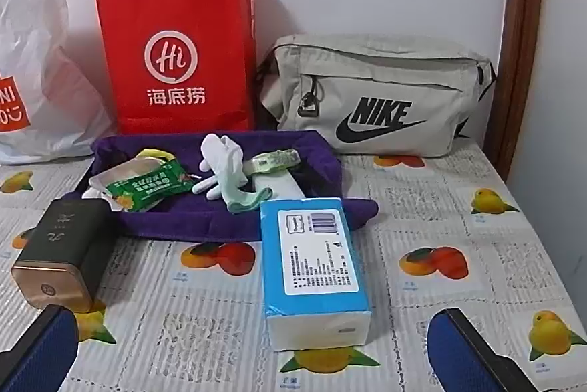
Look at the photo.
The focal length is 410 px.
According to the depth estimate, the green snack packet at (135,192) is 50.1 cm from the camera.
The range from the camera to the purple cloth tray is 46.7 cm.
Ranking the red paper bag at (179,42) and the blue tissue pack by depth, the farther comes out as the red paper bag.
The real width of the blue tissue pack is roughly 8.8 cm.
